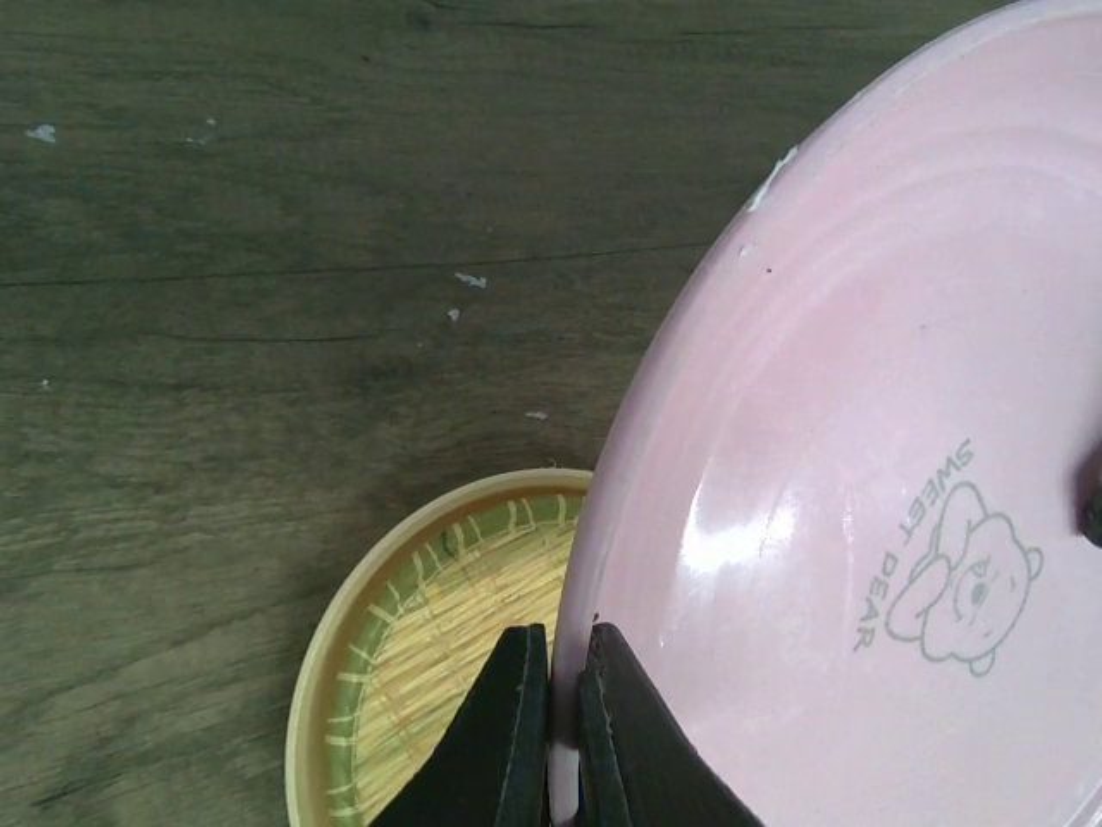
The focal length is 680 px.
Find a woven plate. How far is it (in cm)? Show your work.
Position in the image: (472, 567)
Edge pixels: (286, 770), (580, 472)
Span in pixels = √((580 - 286)² + (770 - 472)²) = 419 px
Physical span ≈ 15.0 cm
Depth = focal length × physical span / span in pixels = 680 × 15.0 / 419 = 24.3 cm
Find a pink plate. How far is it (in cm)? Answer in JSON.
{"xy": [832, 547], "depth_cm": 11.8}
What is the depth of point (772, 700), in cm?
11.7
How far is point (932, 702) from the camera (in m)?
0.135
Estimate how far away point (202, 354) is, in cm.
27.4
